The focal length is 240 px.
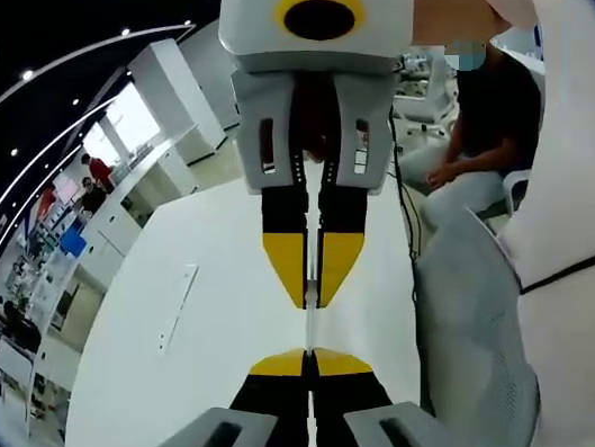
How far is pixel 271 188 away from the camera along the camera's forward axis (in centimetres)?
11.5

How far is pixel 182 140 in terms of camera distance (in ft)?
12.967

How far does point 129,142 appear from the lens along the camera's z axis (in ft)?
14.686

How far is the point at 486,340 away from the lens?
205 mm

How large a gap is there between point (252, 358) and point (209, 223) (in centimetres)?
53.6

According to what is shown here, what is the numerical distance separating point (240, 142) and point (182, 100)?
4.526m

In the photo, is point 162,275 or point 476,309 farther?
point 162,275

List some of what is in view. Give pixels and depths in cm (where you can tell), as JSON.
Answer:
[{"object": "clear zip bag", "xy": [309, 328]}, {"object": "seated person", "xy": [492, 103]}, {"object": "grey chair", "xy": [469, 339], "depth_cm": 23.3}, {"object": "small white strip", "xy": [179, 305], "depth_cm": 57.6}, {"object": "white table", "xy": [165, 350], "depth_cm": 47.9}]

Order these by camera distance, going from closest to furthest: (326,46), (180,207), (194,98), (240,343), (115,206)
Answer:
(326,46), (240,343), (180,207), (115,206), (194,98)

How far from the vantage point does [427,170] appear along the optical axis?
95.6 centimetres

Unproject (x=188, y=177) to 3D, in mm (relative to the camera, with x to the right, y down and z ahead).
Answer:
(-1589, -686, 3169)

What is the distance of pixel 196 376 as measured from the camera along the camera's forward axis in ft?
1.322

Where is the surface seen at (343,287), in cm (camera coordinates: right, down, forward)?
(9.0, 12.5, 44.8)

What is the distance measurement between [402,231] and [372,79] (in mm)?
444

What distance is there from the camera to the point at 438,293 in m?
0.327

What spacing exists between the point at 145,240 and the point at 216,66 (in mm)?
4680

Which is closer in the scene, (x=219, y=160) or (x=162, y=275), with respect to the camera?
(x=162, y=275)

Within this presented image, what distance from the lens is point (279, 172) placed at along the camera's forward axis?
113 millimetres
